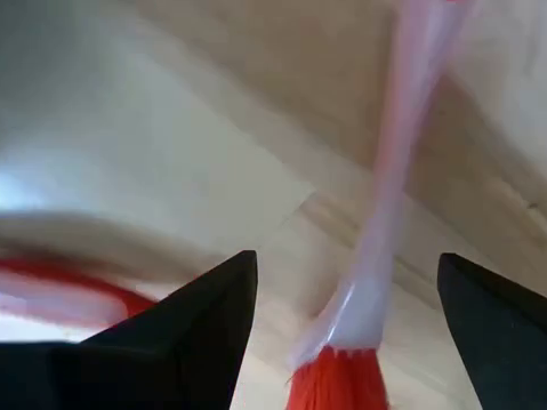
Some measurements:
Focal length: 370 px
In the tool frame, the brush at [337, 383] is offset from the fingertips by 0.4cm left, 5.7cm down and 1.4cm forward.
